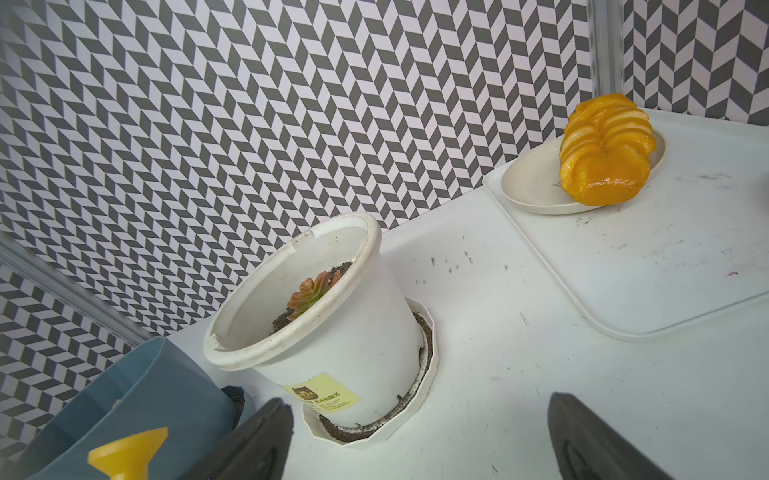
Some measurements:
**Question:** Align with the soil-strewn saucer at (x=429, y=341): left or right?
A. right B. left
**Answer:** A

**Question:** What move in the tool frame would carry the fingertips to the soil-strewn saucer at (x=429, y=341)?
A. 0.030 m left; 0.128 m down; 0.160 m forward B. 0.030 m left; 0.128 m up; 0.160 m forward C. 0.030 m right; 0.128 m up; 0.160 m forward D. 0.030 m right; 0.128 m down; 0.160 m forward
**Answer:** D

